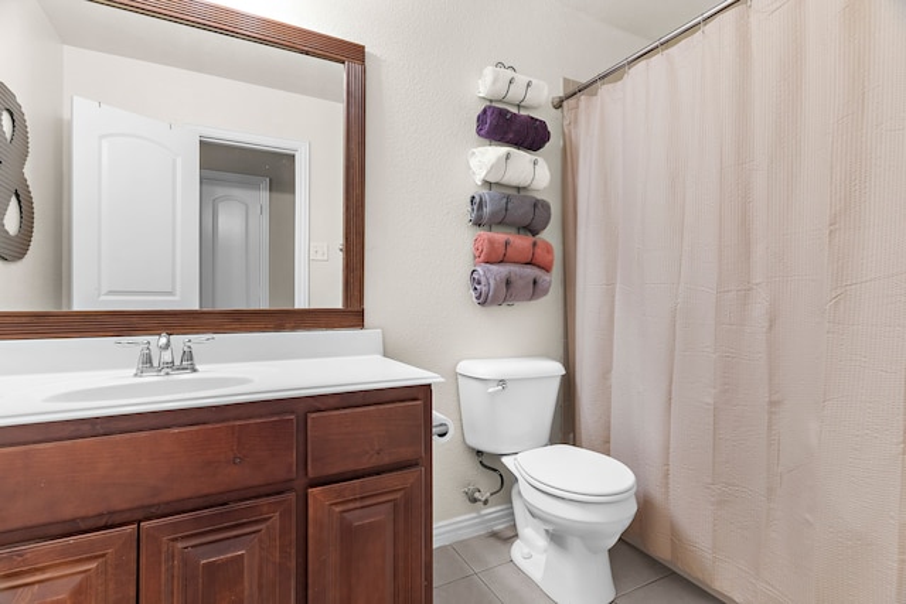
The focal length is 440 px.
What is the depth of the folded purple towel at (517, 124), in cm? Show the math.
Edge pixels: (476, 118), (550, 139)
Physical size: about 32.3 cm
Size in pixels = sqrt((550 - 476)^2 + (139 - 118)^2) = 77 px
Distance = focal length * physical size / size in pixels = 440 * 32.3 / 77 = 184.6 cm
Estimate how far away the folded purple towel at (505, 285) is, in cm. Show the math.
Edge pixels: (469, 285), (552, 283)
Physical size: about 34.1 cm
Size in pixels = sqrt((552 - 469)^2 + (285 - 283)^2) = 83 px
Distance = focal length * physical size / size in pixels = 440 * 34.1 / 83 = 180.8 cm
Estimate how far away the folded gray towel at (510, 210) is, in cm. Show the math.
Edge pixels: (469, 204), (551, 217)
Physical size: about 34.9 cm
Size in pixels = sqrt((551 - 469)^2 + (217 - 204)^2) = 83 px
Distance = focal length * physical size / size in pixels = 440 * 34.9 / 83 = 185.0 cm
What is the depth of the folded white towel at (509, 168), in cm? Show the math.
Edge pixels: (468, 164), (550, 171)
Physical size: about 34.0 cm
Size in pixels = sqrt((550 - 468)^2 + (171 - 164)^2) = 82 px
Distance = focal length * physical size / size in pixels = 440 * 34.0 / 82 = 182.4 cm
